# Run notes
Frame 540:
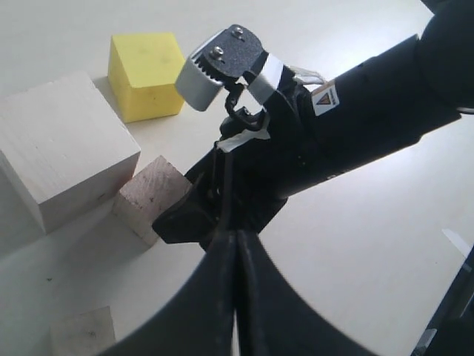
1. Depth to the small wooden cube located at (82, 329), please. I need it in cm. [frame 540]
24.9 cm
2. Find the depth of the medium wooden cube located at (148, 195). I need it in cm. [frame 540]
29.3 cm
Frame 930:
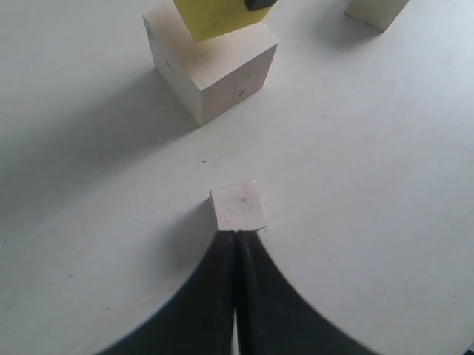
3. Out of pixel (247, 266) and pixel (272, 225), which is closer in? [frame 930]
pixel (247, 266)
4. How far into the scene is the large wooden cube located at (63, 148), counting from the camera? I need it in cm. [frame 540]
25.5 cm
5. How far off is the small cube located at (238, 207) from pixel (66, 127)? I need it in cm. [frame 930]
18.1 cm
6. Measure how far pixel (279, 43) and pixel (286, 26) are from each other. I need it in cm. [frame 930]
2.3 cm
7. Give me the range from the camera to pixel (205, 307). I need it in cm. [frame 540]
7.4 cm
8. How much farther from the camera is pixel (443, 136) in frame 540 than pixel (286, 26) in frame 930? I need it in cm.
15.4 cm
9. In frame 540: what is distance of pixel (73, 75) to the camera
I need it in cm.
28.2 cm
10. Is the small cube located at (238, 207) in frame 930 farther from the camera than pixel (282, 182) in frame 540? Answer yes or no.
yes
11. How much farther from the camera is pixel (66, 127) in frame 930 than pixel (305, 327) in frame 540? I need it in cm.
27.6 cm
